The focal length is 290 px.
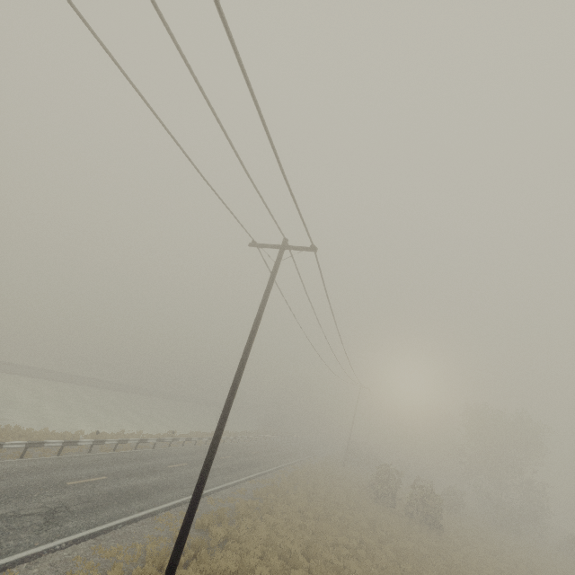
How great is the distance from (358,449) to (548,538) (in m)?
26.1

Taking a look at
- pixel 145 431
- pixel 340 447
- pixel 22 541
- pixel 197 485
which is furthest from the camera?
pixel 340 447

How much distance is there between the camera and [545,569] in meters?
23.0

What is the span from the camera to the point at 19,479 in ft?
41.4

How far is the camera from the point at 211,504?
54.7ft

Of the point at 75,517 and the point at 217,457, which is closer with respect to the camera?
the point at 75,517

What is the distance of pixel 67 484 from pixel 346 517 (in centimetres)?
1723

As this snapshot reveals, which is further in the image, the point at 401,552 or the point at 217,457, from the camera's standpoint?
the point at 217,457

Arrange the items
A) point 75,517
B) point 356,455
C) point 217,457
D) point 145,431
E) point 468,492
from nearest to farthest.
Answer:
point 75,517 < point 217,457 < point 145,431 < point 356,455 < point 468,492

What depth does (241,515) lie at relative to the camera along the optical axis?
1567 cm

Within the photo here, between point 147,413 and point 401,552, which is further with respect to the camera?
point 147,413

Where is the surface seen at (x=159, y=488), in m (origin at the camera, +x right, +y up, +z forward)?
(-7.17, -11.25, 16.11)

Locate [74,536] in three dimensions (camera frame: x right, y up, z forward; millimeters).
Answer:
(-7584, -8862, 10219)

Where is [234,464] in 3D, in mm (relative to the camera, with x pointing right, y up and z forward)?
(-4776, -15774, 25688)

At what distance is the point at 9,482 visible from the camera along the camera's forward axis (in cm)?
1210

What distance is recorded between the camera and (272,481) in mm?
24719

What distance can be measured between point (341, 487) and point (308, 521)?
1267 cm
